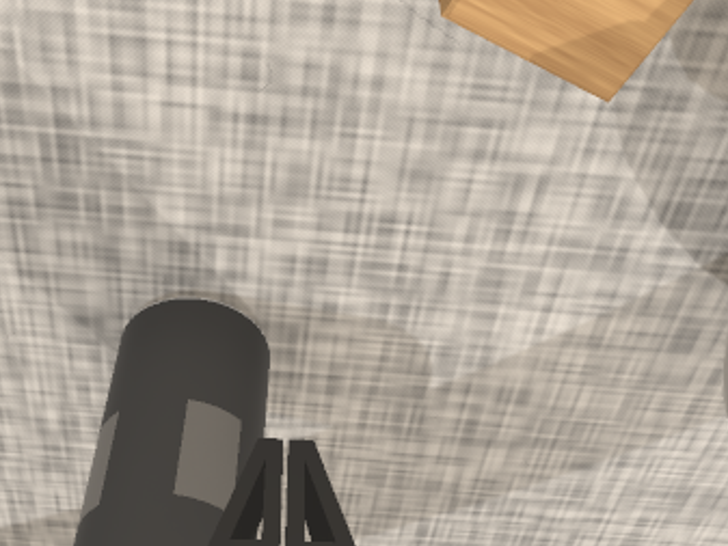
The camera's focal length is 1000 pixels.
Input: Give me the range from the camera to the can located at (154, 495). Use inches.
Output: About 10.6 in.
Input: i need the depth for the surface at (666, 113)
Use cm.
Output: About 29.8 cm.
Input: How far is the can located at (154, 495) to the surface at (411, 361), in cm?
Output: About 12.1 cm.
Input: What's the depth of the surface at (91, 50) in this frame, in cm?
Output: About 28.0 cm.
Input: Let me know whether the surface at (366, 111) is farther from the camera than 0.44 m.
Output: No.
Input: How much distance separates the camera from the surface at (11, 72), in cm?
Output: About 28.3 cm.
